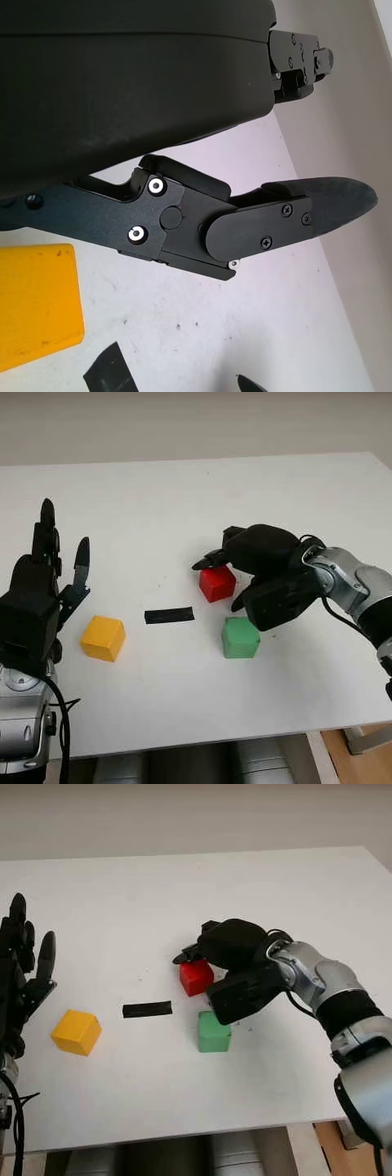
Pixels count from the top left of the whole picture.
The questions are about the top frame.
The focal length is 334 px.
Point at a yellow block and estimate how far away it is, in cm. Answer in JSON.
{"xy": [22, 307], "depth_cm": 13.1}
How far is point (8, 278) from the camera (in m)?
0.129
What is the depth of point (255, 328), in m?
0.387
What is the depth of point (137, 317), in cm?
24.1
